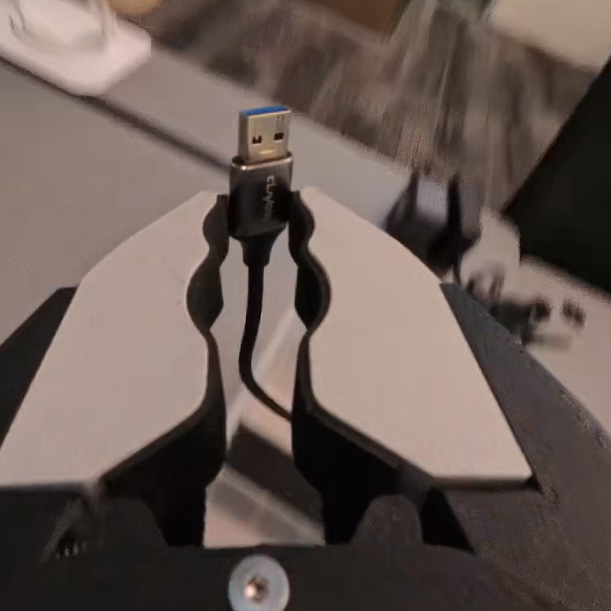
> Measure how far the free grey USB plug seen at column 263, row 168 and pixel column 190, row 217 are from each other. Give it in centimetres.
3.2 cm
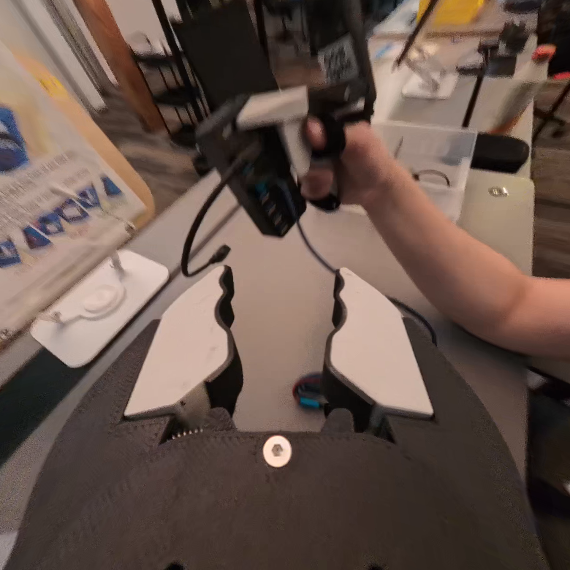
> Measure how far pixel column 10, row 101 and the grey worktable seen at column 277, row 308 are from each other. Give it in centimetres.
41.3 cm
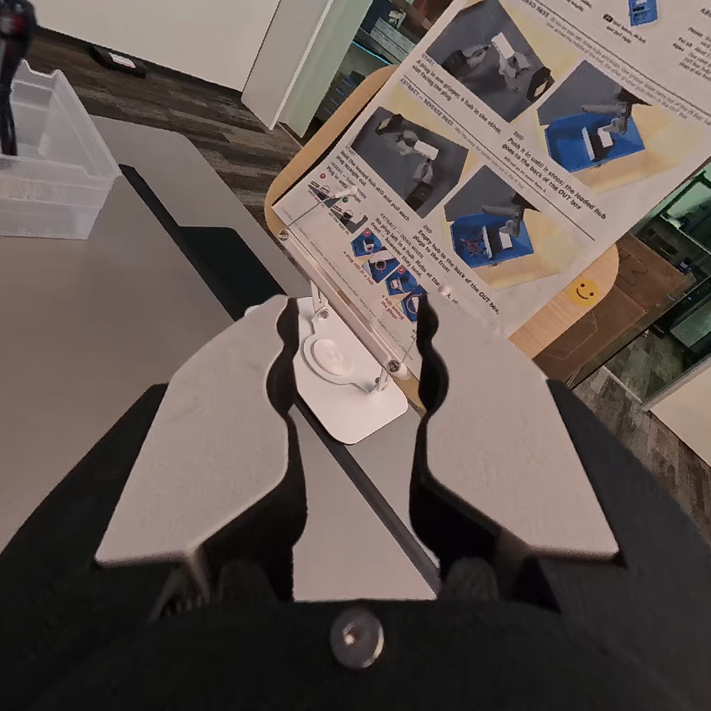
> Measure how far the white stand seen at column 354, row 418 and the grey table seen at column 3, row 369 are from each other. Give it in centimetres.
35.2 cm
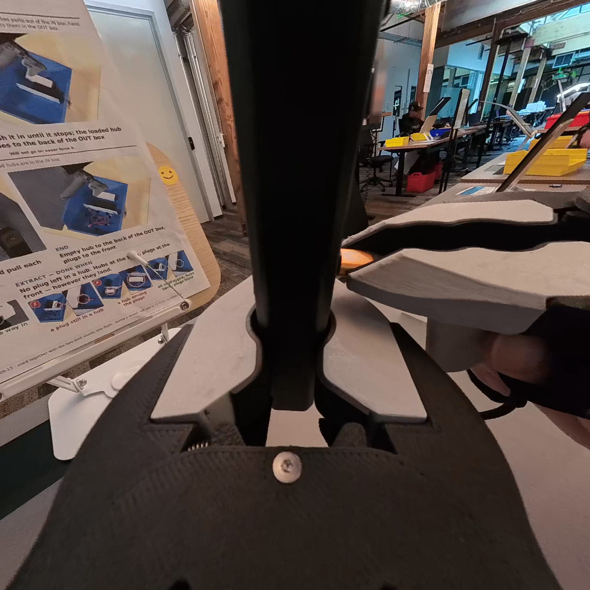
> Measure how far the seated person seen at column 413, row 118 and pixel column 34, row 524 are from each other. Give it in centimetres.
589.0 cm
